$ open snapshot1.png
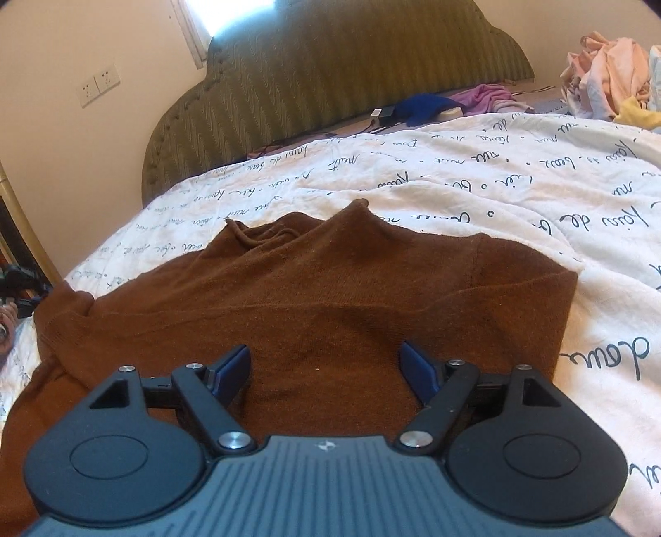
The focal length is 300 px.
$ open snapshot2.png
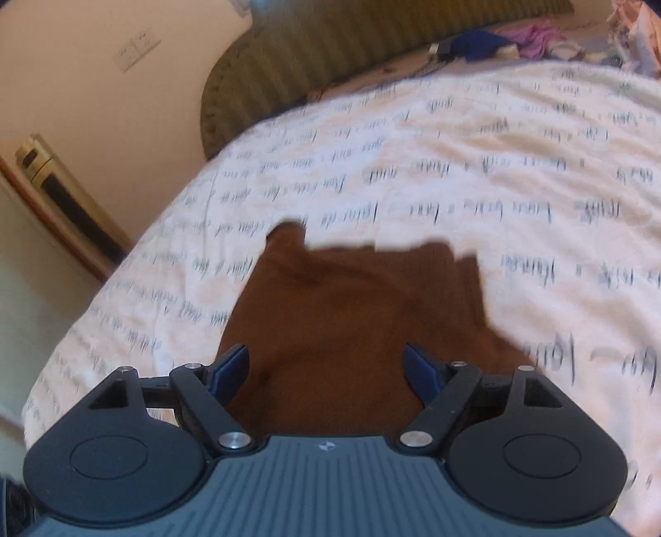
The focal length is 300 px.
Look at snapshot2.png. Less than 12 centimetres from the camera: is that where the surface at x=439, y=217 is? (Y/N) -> N
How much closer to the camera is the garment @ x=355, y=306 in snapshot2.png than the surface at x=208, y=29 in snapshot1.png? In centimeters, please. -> 59.6 centimetres
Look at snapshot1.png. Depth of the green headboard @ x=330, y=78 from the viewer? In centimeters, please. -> roughly 98.6 centimetres
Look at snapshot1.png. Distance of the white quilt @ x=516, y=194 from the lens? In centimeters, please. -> roughly 21.4 centimetres
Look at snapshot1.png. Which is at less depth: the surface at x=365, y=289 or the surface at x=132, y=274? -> the surface at x=365, y=289
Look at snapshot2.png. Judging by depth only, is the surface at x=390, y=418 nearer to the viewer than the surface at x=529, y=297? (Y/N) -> Y
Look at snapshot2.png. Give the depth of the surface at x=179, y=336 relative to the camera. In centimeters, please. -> roughly 31.0 centimetres
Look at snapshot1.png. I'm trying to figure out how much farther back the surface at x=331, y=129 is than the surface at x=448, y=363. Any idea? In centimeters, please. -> roughly 93.2 centimetres
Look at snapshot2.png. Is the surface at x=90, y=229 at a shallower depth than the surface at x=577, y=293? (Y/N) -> N
